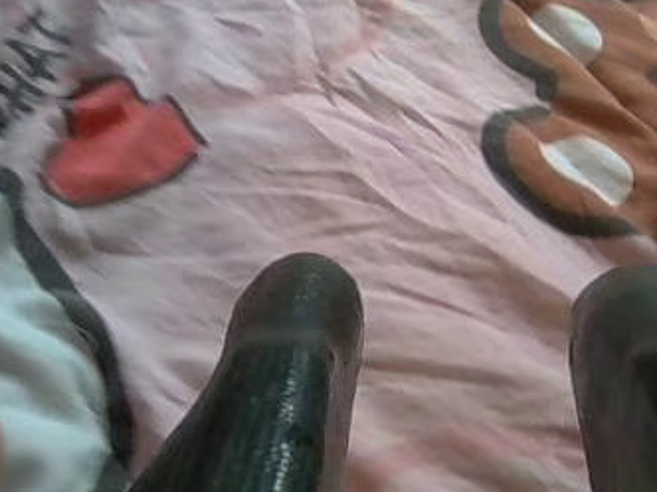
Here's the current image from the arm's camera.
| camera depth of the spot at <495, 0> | 344 mm. |
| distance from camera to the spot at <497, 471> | 209 mm. |
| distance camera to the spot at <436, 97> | 304 mm. |
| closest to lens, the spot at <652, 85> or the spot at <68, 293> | The spot at <68, 293>. |
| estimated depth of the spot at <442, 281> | 246 mm. |
